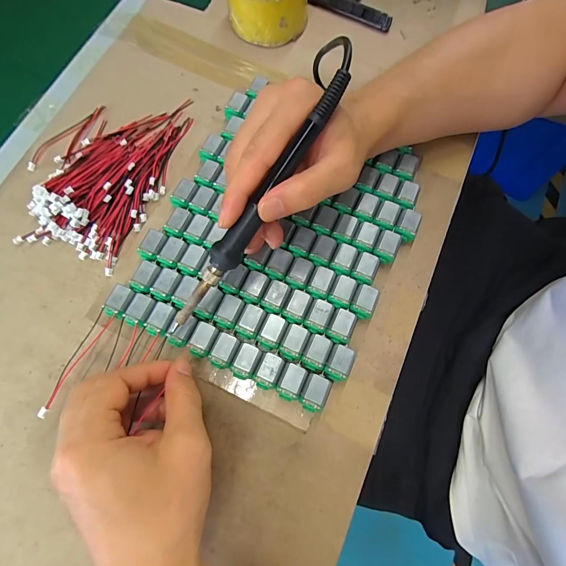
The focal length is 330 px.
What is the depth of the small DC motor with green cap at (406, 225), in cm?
29.4
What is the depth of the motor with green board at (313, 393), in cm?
25.6
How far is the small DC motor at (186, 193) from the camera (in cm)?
30.3
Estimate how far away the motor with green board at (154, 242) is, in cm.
28.8
